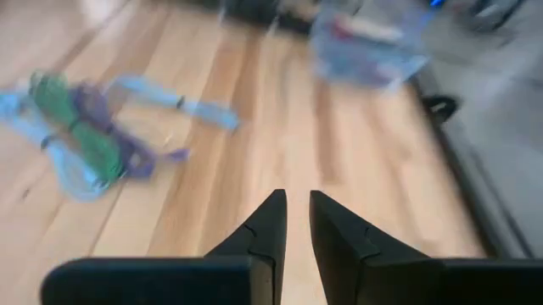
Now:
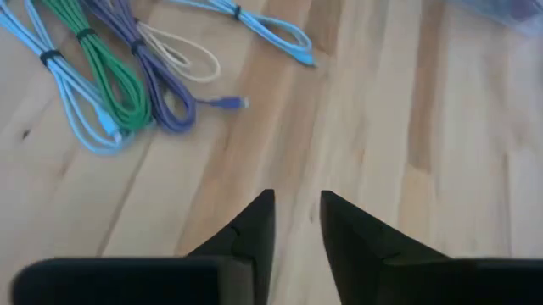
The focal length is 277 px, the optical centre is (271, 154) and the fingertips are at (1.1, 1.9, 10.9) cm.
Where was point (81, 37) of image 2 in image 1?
[72, 127]
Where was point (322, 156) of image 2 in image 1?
[254, 183]
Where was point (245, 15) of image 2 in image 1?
[188, 101]
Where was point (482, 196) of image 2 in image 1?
[385, 198]
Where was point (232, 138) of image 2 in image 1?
[183, 181]
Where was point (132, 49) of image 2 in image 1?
[107, 131]
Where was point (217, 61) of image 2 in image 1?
[169, 132]
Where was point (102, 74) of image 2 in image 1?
[87, 147]
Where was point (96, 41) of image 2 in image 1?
[83, 126]
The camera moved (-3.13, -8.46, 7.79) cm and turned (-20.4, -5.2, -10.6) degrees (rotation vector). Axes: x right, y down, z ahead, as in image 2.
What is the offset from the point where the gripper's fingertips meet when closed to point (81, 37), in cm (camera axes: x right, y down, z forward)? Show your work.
In image 1: (72, 127)
Lens distortion: small
Without the rotation = (72, 127) rotated by (20.4, 5.2, 10.6) degrees = (104, -14)
Shift in y = -14 − 37 = -51 px
Pixels from centre = -14 − 154 = -168 px
Depth = (focal length × move down − pixels from centre × move ahead) ÷ shift = (277 × (-8.46) − (-168) × 7.79) ÷ (-51) = (-2343.42 − (-1308.72)) ÷ (-51) = -1034.7 ÷ (-51) = 20.3 cm
Right of the camera ≈ -14.2 cm
Down from the camera ≈ -8.6 cm
Offset = (right, down, depth) − fingertips = (-14.2, -8.6, 20.3) − (1.1, 1.9, 10.9) = (-15.3, -10.5, 9.4) cm
Would closing now pinch that exact spot? no
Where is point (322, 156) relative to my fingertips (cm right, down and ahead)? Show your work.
In image 1: (254, 183)
Lens distortion: small
Without the rotation = (254, 183) rotated by (20.4, 5.2, 10.6) degrees = (283, 82)
Shift in y = 82 − 156 = -74 px
Pixels from centre = 82 − 154 = -72 px
Depth = (focal length × move down − pixels from centre × move ahead) ÷ shift = (277 × (-8.46) − (-72) × 7.79) ÷ (-74) = (-2343.42 − (-560.88)) ÷ (-74) = -1782.54 ÷ (-74) = 24.1 cm
Right of the camera = (x − centre x) × depth ÷ focal length = (322 − 271) × 24.1 ÷ 277 = 4.4 cm
Down from the camera = (y − centre y) × depth ÷ focal length = (156 − 154) × 24.1 ÷ 277 = 0.2 cm
Offset = (right, down, depth) − fingertips = (4.4, 0.2, 24.1) − (1.1, 1.9, 10.9) = (3.3, -1.7, 13.2) cm
Would closing now pinch that exact spot? no
